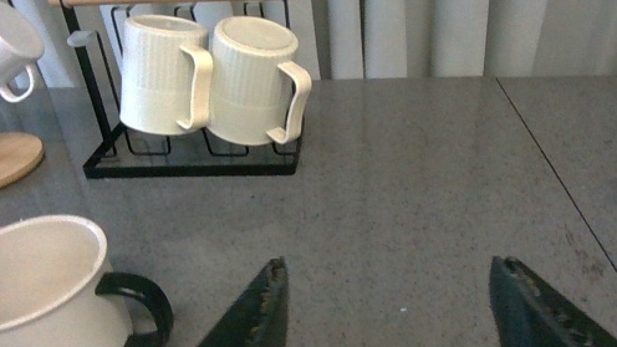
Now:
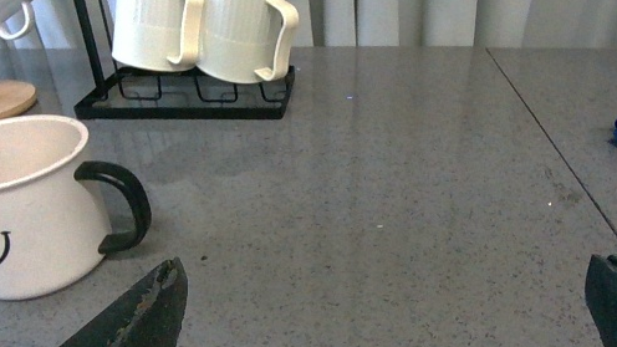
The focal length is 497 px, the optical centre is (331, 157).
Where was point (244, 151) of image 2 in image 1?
[259, 216]
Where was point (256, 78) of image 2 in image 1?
[269, 140]
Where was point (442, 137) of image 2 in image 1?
[459, 194]
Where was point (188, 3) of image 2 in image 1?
[197, 69]
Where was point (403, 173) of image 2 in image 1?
[423, 241]
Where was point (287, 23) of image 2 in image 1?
[300, 88]
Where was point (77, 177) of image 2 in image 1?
[98, 292]
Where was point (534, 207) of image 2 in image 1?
[558, 281]
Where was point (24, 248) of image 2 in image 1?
out of view
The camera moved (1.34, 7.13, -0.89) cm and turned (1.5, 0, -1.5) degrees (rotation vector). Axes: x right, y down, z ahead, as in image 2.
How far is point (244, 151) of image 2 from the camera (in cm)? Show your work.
Same point in image 1: (259, 216)
Lens distortion: small
Corrected for the turn = (259, 216) rotated by (-1.5, 0, 1.5) degrees = (257, 227)
Disparity in y = 227 - 151 = 76 px
Pixels from centre = 227 - 157 = 70 px
Depth = (focal length * move down - pixels from centre * move ahead) / disparity = (497 * 7.13 - 70 * (-0.89)) / 76 = (3543.61 - (-62.3)) / 76 = 3605.91 / 76 = 47.4 cm
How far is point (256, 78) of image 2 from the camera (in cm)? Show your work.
Same point in image 1: (269, 140)
Lens distortion: small
Corrected for the turn = (269, 140) rotated by (-1.5, 0, 1.5) degrees = (269, 151)
Disparity in y = 151 - 78 = 73 px
Pixels from centre = 151 - 157 = -6 px
Depth = (focal length * move down - pixels from centre * move ahead) / disparity = (497 * 7.13 - (-6) * (-0.89)) / 73 = (3543.61 - 5.34) / 73 = 3538.27 / 73 = 48.5 cm
